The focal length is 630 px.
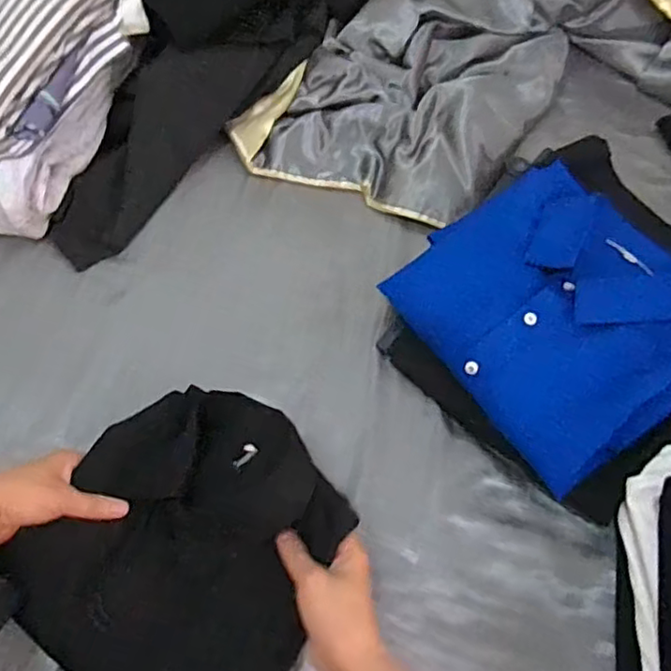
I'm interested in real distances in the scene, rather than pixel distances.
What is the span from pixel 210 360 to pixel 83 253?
197 mm

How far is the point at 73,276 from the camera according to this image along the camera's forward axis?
2.291 feet

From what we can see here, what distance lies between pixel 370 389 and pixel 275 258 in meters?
0.20

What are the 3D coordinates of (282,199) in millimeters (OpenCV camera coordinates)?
(-67, -172, 773)

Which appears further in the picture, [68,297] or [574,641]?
[68,297]

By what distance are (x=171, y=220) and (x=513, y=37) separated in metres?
0.55

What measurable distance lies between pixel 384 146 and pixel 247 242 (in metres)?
0.21

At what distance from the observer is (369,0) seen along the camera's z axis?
82.8cm

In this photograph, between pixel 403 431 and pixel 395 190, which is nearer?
pixel 403 431

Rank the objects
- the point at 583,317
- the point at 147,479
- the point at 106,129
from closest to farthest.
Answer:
the point at 147,479, the point at 583,317, the point at 106,129

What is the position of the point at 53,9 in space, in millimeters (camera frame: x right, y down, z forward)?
(-317, -368, 670)

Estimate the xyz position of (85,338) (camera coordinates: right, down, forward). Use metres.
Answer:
(-0.268, 0.001, 0.668)

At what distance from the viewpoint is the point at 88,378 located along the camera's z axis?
0.65 m

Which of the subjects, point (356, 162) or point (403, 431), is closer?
point (403, 431)

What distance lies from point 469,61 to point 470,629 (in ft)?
2.28

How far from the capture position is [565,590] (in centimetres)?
58.6

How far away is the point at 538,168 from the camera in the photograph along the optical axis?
72.4cm

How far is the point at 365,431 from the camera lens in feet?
2.13

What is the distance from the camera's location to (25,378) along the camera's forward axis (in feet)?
2.09

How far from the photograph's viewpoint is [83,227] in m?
0.72

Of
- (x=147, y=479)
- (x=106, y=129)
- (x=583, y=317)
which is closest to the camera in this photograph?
(x=147, y=479)

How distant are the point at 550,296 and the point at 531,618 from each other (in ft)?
0.98

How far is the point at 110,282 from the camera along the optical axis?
700 mm
